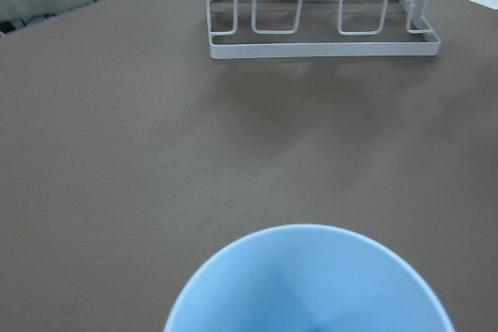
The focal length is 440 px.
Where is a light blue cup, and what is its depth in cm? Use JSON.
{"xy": [304, 314], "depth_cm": 15.7}
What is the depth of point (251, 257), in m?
0.142
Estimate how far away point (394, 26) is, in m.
0.491
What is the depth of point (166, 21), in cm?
41.9
